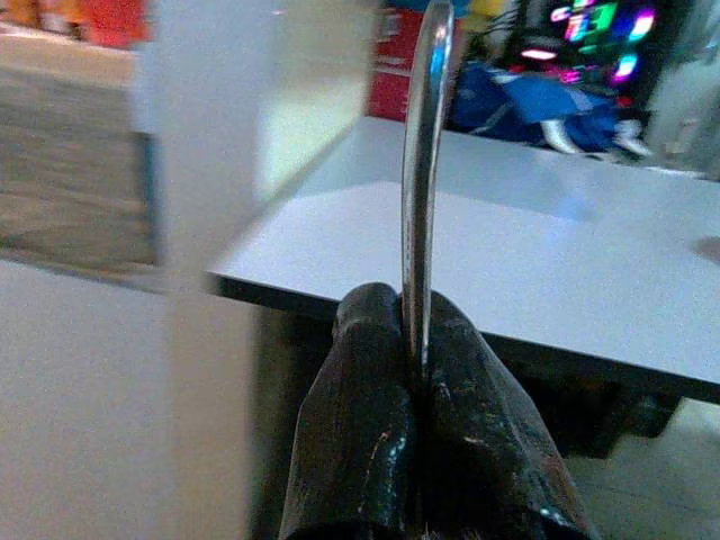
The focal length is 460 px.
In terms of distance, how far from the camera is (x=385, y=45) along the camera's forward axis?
33.70 inches

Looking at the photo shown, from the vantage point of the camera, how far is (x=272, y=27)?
1.052 ft

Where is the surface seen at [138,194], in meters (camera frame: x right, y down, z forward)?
(-0.190, -0.062, 0.393)

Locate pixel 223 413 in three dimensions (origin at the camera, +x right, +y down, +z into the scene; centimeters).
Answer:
(-14.9, 16.2, 50.1)

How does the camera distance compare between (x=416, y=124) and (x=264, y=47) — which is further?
(x=264, y=47)

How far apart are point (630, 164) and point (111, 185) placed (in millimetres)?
1010

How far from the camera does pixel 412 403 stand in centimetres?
6.5

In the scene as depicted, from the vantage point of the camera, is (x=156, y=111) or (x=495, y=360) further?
(x=156, y=111)

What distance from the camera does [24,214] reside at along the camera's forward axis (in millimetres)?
423

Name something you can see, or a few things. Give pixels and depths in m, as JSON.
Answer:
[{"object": "thin metal utensil", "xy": [424, 169], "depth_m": 0.063}]

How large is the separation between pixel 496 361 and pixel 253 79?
1.057 feet

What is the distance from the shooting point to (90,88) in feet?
1.17

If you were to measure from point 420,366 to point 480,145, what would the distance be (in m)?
0.80

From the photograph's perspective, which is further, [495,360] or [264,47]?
[264,47]

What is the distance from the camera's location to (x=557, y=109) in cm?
94.8

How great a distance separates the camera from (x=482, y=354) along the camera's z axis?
6.9 cm

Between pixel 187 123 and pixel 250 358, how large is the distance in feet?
0.74

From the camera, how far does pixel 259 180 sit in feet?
1.23
